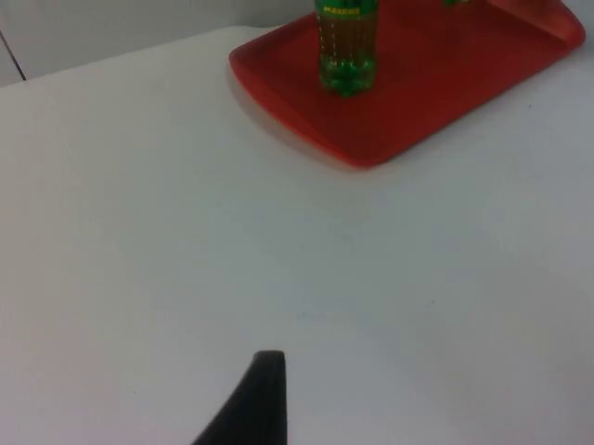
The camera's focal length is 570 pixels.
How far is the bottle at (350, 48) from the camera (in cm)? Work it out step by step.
Real size ≈ 5.8 cm
Edge pixels: (319, 48), (374, 48)
Size in the image = 374 - 319 = 55 px
Distance = focal length × real size / size in the image = 570 × 5.8 / 55 = 60.1 cm
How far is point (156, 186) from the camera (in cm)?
56.5
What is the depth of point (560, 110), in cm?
59.7
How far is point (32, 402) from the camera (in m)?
0.423
